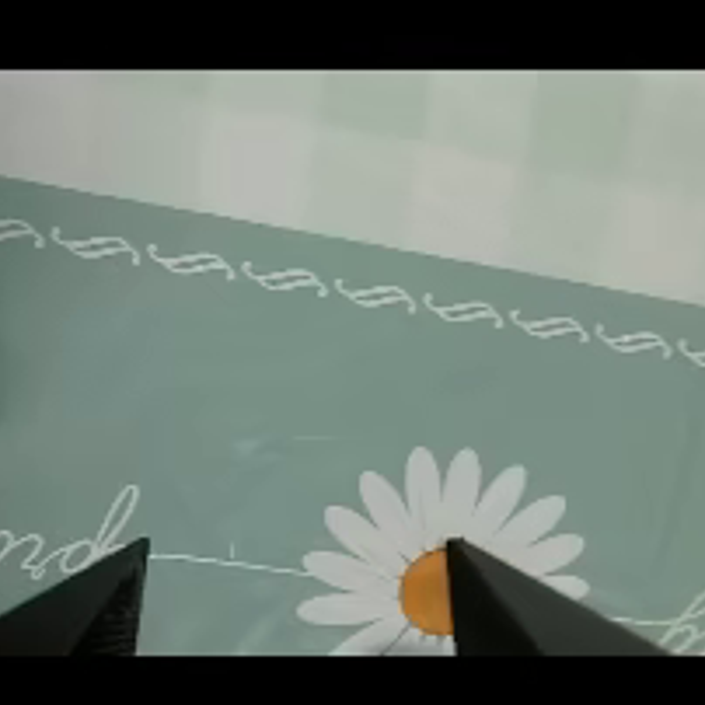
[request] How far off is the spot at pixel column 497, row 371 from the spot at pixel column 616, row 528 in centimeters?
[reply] That's roughly 8.5 cm.
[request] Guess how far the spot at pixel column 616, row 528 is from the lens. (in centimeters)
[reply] The spot at pixel column 616, row 528 sits about 34.0 cm away.
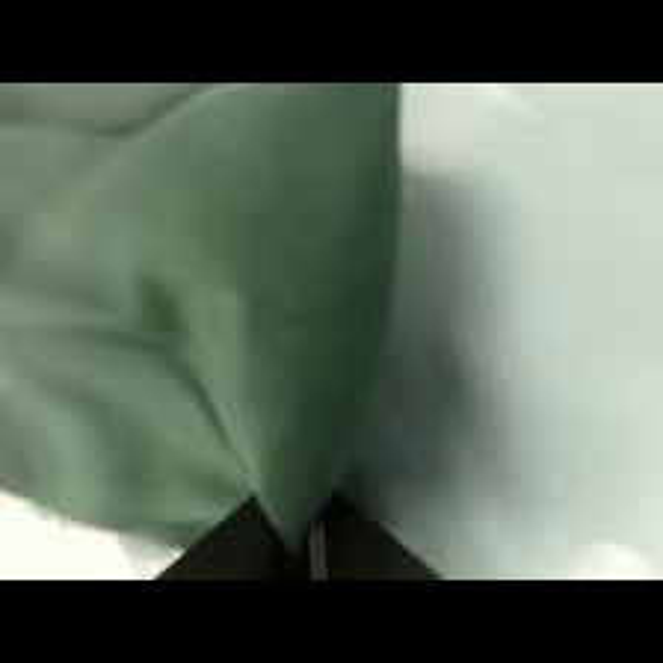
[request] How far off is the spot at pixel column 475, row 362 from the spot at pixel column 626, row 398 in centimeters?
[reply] That's roughly 3.5 cm.
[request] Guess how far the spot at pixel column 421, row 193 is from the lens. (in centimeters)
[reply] The spot at pixel column 421, row 193 sits about 16.0 cm away.
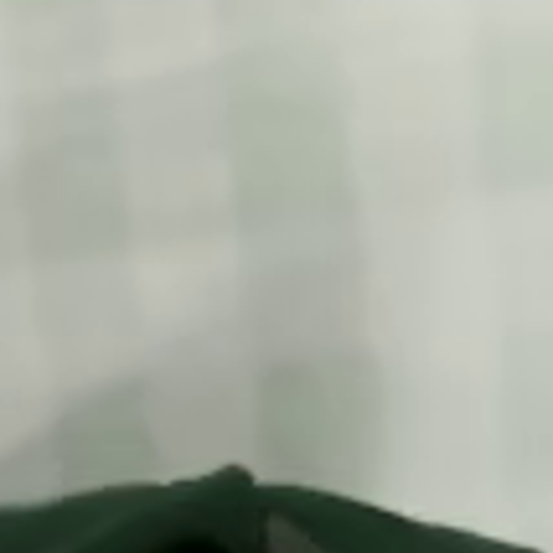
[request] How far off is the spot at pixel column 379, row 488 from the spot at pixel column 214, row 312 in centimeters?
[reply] That's roughly 7.6 cm.
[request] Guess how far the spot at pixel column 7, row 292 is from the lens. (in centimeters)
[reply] The spot at pixel column 7, row 292 sits about 41.0 cm away.
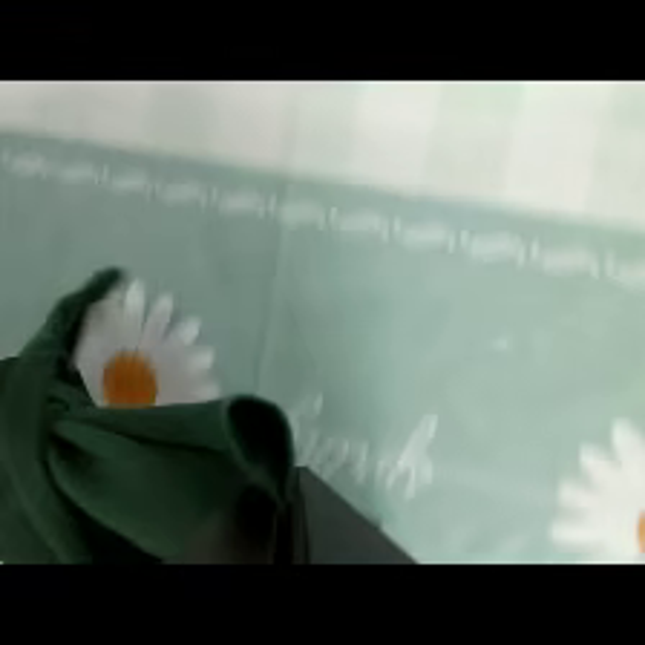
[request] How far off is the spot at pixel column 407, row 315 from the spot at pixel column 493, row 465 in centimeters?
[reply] That's roughly 9.3 cm.
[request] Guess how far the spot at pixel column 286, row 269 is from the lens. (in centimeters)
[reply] The spot at pixel column 286, row 269 sits about 36.9 cm away.
